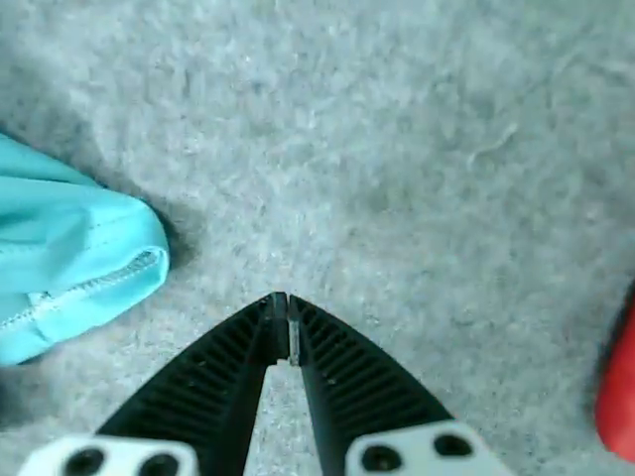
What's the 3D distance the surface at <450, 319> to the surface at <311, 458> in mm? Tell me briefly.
Best guess: 89 millimetres.
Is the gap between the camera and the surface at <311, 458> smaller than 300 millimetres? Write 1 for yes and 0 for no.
1
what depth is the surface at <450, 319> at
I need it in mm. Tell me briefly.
It's roughly 183 millimetres from the lens.
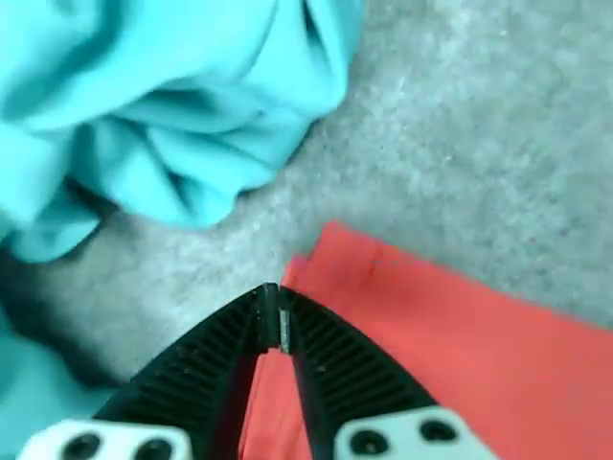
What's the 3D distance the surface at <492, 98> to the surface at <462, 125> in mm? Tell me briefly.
Best guess: 10 millimetres.
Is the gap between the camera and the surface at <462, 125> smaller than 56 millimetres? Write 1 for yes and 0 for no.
0
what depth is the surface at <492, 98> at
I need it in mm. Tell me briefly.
It's roughly 122 millimetres from the lens.
